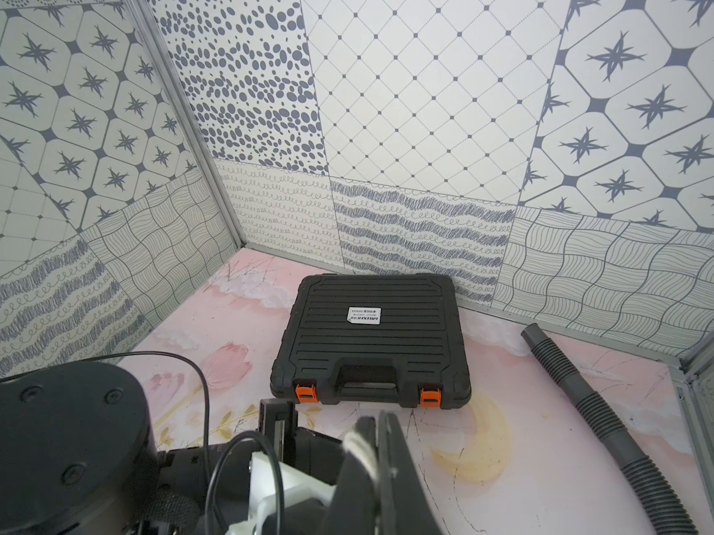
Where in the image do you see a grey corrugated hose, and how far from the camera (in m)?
(599, 406), 0.490 m

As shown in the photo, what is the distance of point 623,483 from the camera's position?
1.471ft

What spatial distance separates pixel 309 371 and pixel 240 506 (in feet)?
1.291

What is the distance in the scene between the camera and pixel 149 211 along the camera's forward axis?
0.773m

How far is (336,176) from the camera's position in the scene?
70.2cm

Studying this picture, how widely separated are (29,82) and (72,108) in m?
0.062

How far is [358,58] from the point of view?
52.2 centimetres

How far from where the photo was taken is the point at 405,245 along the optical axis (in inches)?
28.81

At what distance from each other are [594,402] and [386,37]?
2.213 ft

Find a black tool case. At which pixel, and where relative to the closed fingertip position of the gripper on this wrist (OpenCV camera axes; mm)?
[372,342], offset (26, 88, 496)

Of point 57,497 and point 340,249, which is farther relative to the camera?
point 340,249

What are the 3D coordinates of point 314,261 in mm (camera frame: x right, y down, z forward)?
(-125, -17, 913)

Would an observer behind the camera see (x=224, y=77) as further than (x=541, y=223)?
Yes

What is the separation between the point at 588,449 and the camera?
48.7 centimetres

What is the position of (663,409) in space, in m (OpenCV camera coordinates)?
(0.552, 0.239, 0.511)

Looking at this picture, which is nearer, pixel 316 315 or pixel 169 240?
pixel 316 315

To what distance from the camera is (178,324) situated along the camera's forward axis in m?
0.791

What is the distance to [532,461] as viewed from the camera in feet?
1.595

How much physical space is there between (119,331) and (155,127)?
46.9 cm
